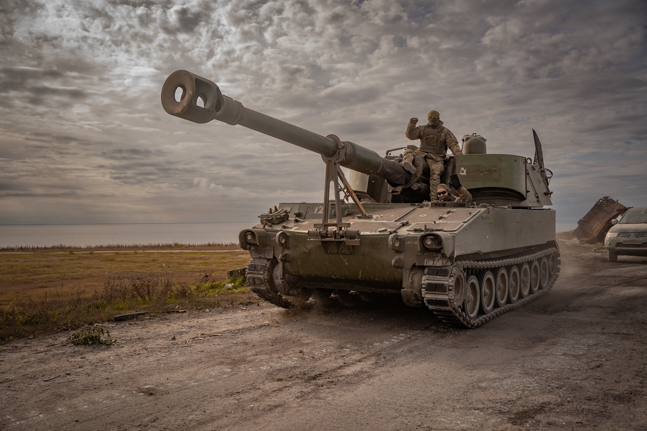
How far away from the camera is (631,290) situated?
10500 mm

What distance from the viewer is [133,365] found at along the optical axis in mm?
5355

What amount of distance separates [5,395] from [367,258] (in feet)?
14.8

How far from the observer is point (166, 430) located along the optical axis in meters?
3.61

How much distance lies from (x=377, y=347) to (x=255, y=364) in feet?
5.32

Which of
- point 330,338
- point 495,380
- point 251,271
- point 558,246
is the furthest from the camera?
point 558,246

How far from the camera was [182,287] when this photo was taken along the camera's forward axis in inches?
399

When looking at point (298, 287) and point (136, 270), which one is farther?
point (136, 270)

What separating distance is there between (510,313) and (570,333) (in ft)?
6.27

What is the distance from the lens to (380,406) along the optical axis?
406cm

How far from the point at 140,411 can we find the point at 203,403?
502 millimetres

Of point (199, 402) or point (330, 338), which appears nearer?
point (199, 402)

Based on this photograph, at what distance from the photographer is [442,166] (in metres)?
9.12

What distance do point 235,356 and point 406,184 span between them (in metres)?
4.51

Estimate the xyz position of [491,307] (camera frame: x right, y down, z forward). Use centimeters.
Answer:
(277, 152, 812)

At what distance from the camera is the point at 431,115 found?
30.7 feet

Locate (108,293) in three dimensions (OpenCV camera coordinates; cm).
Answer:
(-429, 156, 980)

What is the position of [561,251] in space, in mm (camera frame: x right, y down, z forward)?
(10770, 1615, 22219)

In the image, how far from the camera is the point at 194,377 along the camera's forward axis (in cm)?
491

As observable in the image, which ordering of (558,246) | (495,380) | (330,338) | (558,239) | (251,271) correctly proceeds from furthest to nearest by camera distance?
(558,239), (558,246), (251,271), (330,338), (495,380)

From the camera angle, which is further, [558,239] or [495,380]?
[558,239]

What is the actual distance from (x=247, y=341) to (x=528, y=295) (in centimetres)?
618

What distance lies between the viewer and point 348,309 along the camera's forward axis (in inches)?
346
